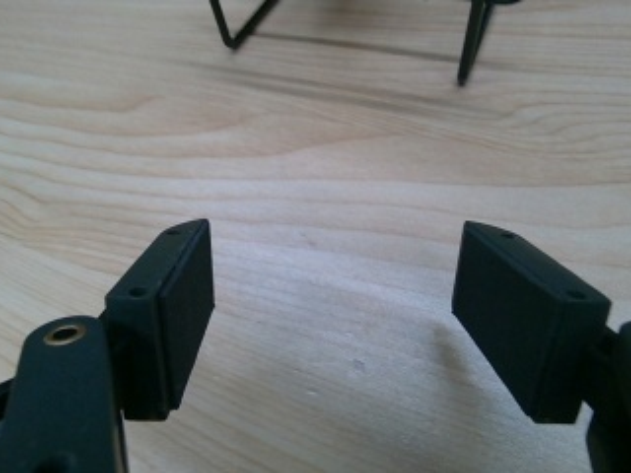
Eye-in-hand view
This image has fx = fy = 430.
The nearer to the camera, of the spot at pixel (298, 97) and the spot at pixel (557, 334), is the spot at pixel (557, 334).
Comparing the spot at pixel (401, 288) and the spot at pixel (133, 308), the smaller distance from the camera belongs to the spot at pixel (133, 308).
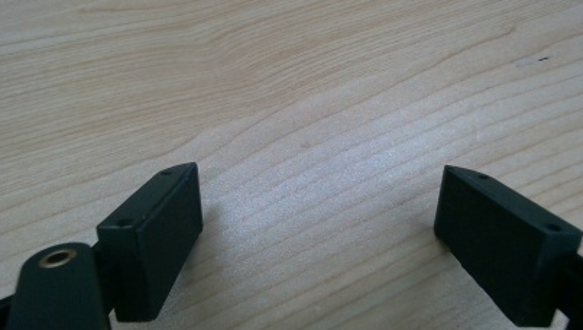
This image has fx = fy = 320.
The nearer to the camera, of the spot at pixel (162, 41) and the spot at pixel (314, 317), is the spot at pixel (314, 317).
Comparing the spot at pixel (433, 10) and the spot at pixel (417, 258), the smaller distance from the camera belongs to the spot at pixel (417, 258).
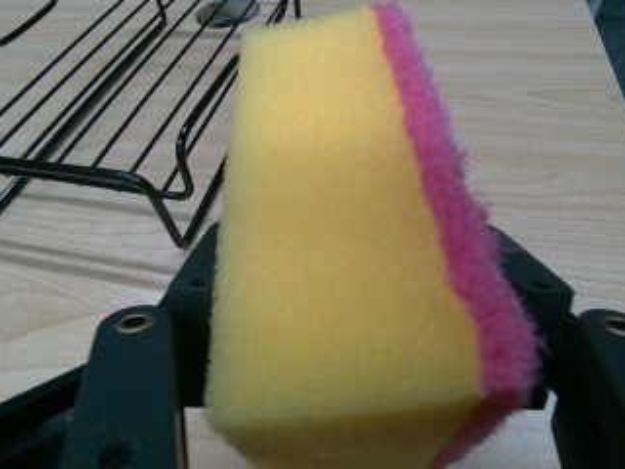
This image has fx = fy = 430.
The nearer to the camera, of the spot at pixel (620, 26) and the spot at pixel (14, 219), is the spot at pixel (14, 219).
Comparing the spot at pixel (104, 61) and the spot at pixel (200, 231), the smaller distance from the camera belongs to the spot at pixel (200, 231).
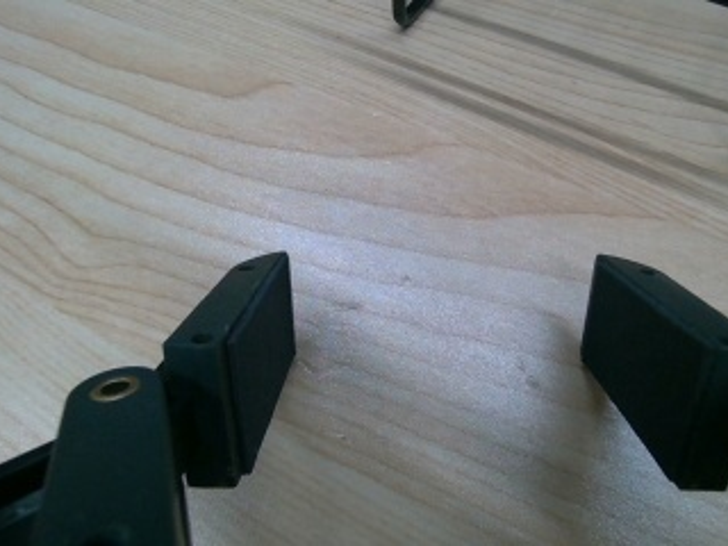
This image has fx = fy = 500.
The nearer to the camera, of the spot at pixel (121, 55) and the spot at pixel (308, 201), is the spot at pixel (308, 201).
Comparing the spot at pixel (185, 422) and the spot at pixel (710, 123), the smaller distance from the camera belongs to the spot at pixel (185, 422).
